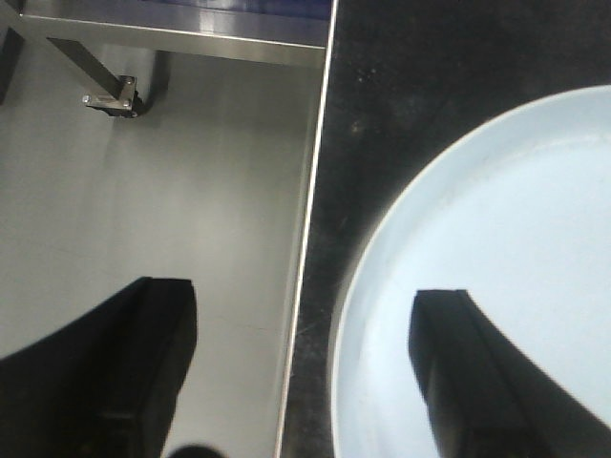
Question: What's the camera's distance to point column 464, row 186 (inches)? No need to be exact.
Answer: Around 6 in.

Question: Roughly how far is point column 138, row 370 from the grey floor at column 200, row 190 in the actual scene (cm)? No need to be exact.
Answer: Just about 95 cm.

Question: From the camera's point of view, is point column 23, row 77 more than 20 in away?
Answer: yes

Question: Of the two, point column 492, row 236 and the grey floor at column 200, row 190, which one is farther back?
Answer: Probably the grey floor at column 200, row 190.

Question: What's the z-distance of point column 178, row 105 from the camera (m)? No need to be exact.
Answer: Estimated at 1.06 m.

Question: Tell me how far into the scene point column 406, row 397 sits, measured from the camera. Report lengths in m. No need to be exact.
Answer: The camera is 0.15 m from point column 406, row 397.

